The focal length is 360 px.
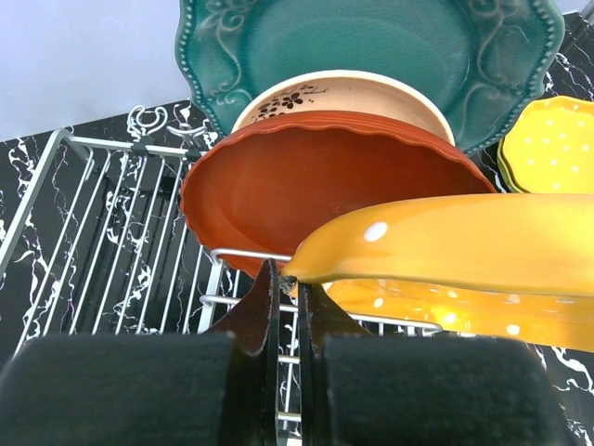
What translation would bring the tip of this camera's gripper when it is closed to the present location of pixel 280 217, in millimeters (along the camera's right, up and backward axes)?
(-9, 25, -75)

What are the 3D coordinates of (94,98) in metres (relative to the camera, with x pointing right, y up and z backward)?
(-0.284, 0.177, -0.498)

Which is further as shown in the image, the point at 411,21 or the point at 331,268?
the point at 411,21

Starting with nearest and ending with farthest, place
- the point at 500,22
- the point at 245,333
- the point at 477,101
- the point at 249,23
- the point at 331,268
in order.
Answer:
the point at 245,333, the point at 331,268, the point at 500,22, the point at 249,23, the point at 477,101

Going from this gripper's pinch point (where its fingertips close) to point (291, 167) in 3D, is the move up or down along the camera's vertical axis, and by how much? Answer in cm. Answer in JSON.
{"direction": "up", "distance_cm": 5.0}

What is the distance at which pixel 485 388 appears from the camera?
3.1cm

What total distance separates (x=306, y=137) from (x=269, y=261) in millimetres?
60

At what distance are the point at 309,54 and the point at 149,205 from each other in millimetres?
351

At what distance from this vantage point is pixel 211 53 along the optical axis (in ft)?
0.67

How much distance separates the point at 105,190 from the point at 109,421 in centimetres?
52.7

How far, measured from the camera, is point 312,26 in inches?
7.63

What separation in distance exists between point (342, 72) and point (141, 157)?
404 millimetres

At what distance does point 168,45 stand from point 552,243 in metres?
0.50

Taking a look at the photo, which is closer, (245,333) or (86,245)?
(245,333)

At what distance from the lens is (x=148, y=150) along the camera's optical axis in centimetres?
49.9

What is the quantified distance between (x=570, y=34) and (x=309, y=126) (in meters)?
0.78

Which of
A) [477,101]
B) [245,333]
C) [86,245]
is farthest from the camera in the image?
[86,245]

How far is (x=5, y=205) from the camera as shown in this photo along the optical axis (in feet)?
1.56

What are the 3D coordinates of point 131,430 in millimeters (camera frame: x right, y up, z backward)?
(-14, -17, -29)

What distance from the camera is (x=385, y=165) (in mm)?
181

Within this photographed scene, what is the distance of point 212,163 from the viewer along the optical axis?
17.9 centimetres

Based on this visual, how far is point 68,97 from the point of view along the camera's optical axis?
1.580 feet

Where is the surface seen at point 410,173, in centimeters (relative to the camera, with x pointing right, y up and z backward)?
(5.6, 2.7, -18.1)

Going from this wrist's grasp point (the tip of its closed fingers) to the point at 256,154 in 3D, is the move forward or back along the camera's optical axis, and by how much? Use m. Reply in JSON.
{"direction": "forward", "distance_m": 0.028}

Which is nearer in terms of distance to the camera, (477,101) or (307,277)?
(307,277)

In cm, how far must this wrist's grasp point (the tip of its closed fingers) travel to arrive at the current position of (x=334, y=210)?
7.3

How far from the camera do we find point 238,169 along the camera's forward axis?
188 mm
